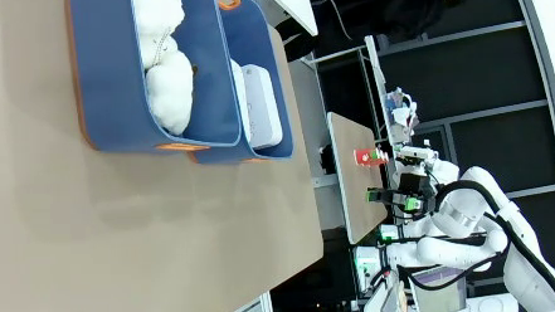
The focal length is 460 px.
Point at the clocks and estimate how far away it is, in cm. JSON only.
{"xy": [258, 107], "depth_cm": 71.3}
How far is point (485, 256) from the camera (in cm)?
171.2
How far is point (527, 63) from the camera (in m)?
3.81
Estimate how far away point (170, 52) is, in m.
0.54
